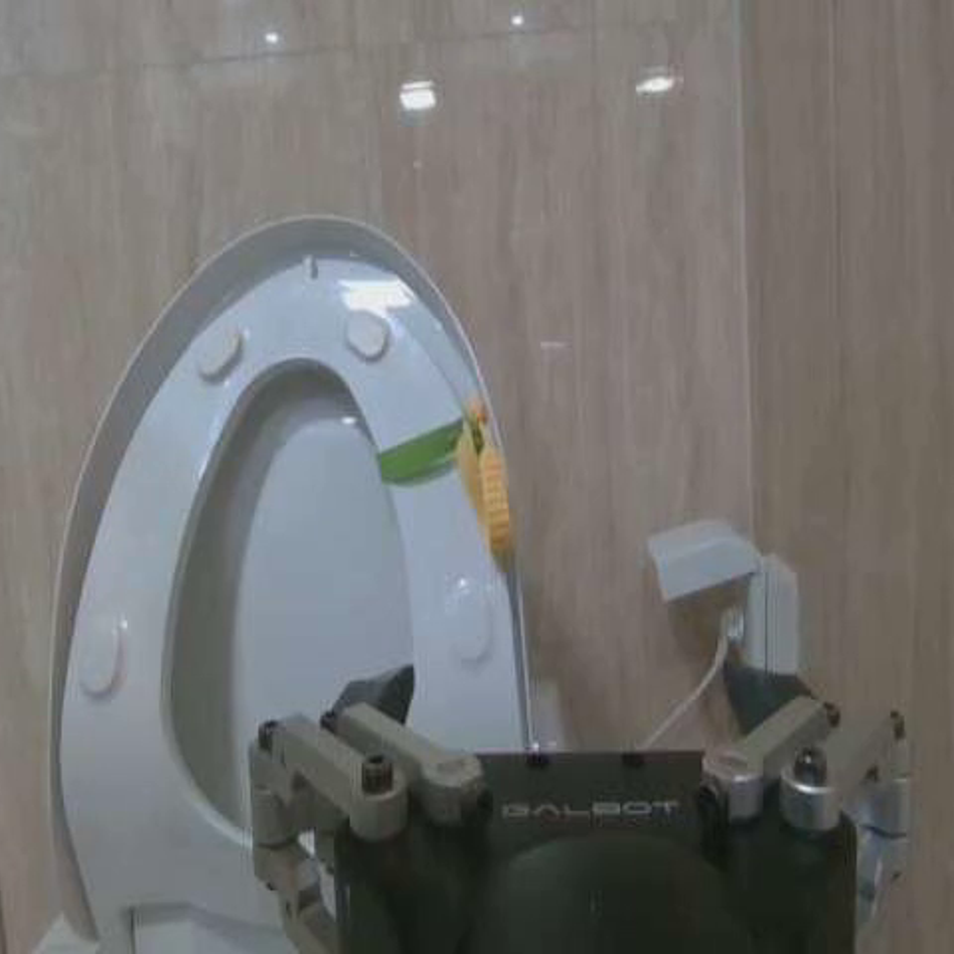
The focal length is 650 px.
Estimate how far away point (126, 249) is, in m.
0.821
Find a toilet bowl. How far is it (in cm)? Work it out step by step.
Position in the image: (277, 541)
Endpoints: (59, 588), (516, 581)
Span in the image = √((516 − 59)² + (588 − 581)²) = 457 px
Physical span ≈ 37.8 cm
Distance = focal length × physical span / span in the image = 650 × 37.8 / 457 = 53.8 cm
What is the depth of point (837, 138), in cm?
58.3
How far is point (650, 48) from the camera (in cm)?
81.1
